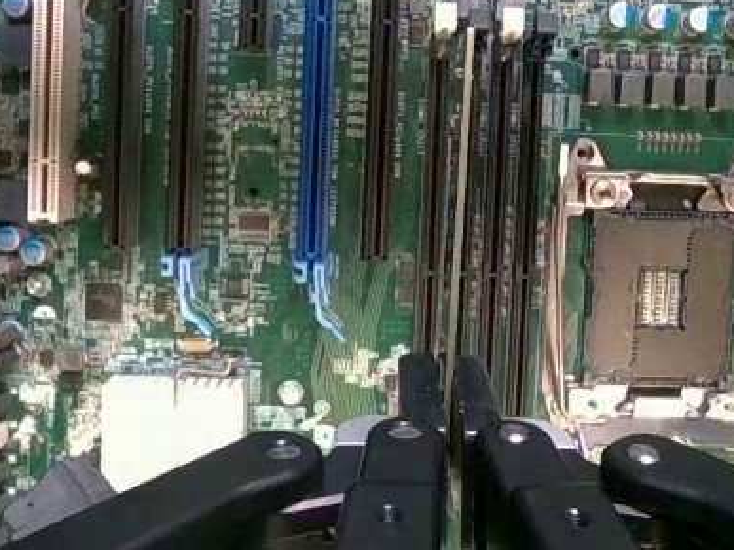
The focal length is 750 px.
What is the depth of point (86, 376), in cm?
23.8
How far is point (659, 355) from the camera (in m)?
0.246
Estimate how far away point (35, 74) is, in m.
0.220
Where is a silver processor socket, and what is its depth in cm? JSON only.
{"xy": [664, 272], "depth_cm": 24.6}
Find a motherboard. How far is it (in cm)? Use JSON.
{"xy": [249, 215], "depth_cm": 23.9}
